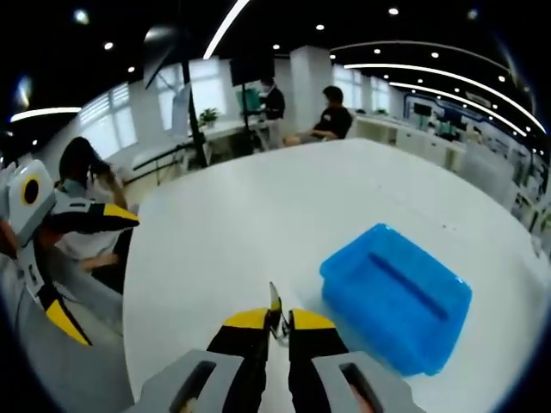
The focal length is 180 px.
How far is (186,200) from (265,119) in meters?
2.036

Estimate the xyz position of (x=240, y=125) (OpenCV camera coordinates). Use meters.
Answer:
(-0.445, -1.100, 1.920)

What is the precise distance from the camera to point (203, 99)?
114.24 inches

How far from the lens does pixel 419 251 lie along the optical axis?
0.591ft

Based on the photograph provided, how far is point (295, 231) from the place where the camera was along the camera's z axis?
314mm

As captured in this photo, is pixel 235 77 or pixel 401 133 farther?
pixel 401 133

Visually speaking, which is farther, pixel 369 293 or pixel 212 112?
pixel 212 112

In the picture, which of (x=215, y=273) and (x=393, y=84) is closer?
(x=215, y=273)

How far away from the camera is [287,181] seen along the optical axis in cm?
48.5

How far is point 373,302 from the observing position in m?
0.188

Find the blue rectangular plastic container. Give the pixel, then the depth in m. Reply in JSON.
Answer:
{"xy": [396, 297], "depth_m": 0.185}

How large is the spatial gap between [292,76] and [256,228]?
404.9 cm

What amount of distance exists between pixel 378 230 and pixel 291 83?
14.524 ft

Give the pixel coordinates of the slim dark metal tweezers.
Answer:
(274,301)

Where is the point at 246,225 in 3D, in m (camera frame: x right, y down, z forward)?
(-0.059, 0.014, 0.336)

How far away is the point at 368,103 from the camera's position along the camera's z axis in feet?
13.073

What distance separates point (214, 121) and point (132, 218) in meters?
3.032

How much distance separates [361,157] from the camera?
636 millimetres

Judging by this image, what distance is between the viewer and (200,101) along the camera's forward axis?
2899mm
